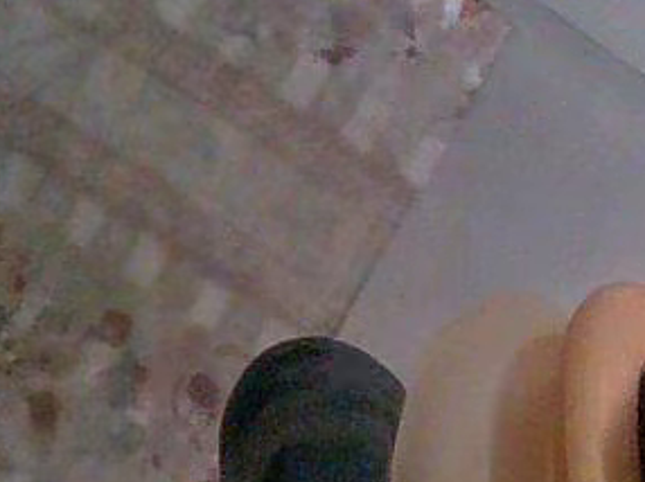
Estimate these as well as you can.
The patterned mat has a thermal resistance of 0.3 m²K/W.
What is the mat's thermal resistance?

0.3 m²K/W

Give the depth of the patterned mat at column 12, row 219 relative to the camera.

About 70 cm.

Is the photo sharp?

No, it is blurry and grainy with rather dim lighting.

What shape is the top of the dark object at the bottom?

Its top is rounded, like a dome.

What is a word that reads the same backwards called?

A palindrome

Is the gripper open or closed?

Can't tell from this view

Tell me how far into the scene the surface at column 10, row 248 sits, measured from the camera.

About 70 cm.

